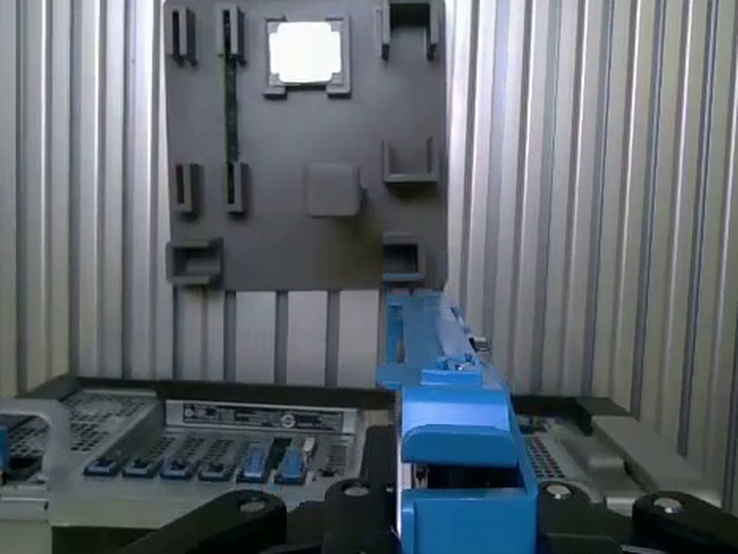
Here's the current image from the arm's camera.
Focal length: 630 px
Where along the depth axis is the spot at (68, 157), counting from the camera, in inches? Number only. 18.5
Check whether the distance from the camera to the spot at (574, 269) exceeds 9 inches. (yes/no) yes
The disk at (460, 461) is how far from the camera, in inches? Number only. 4.5
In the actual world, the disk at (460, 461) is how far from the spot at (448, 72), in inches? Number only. 15.7
